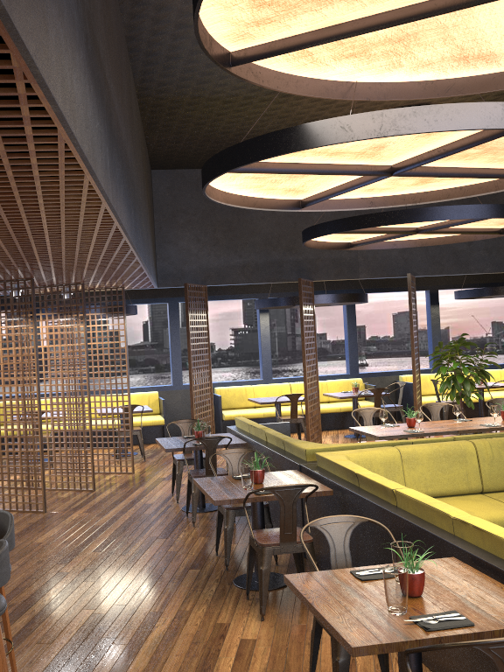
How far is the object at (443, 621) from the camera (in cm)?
307.6
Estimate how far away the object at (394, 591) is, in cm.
319.8
